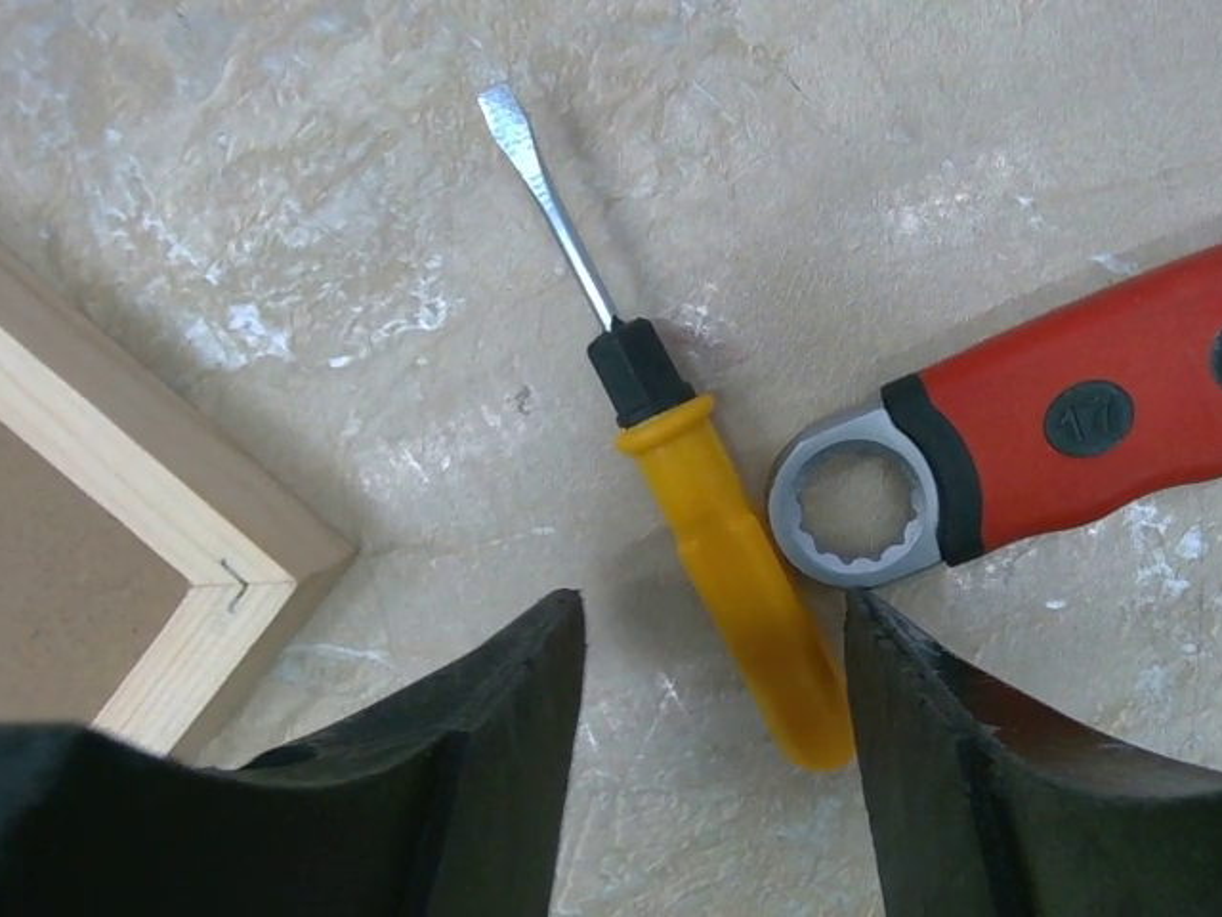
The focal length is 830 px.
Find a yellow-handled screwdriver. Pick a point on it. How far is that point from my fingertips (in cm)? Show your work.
Where the fingertips would meet: at (715, 617), depth ≈ 14.8 cm
Yellow-handled screwdriver: at (768, 629), depth ≈ 14.6 cm
Forward = object depth - fingertip depth = 14.6 - 14.8 = -0.2 cm
Right of the fingertips ≈ 0.9 cm
Down from the fingertips ≈ 0.2 cm
Distance = √(forward² + right² + down²) = √((-0.2)² + 0.9² + 0.2²) = 0.9 cm
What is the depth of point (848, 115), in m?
0.143
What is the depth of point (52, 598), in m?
0.159
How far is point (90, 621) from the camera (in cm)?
15.9
